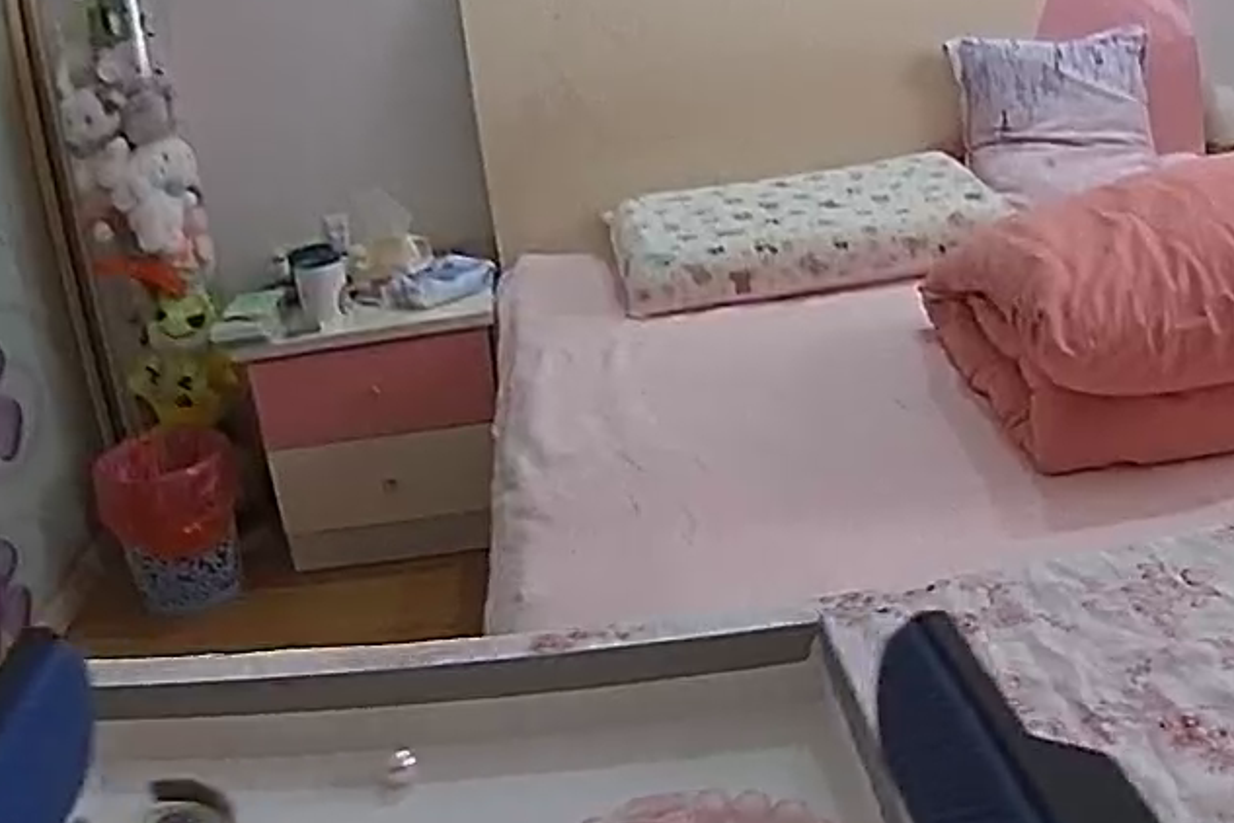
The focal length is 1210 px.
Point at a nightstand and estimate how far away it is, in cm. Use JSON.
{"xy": [375, 410], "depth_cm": 208.7}
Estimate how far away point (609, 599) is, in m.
1.102
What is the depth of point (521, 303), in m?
2.037
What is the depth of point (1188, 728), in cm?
33.9
